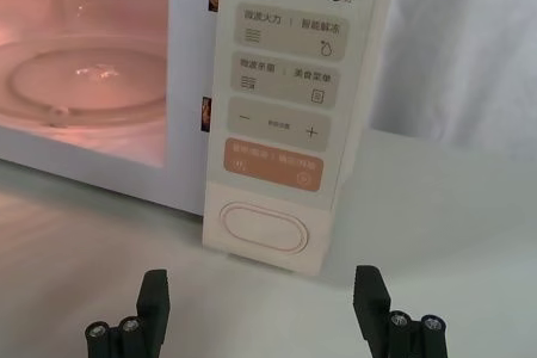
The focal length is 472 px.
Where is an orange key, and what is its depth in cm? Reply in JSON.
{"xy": [275, 164], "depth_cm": 27.2}
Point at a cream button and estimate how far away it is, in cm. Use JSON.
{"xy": [263, 226], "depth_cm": 29.2}
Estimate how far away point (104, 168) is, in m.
0.352
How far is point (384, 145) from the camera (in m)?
0.498
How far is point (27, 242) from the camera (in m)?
0.320
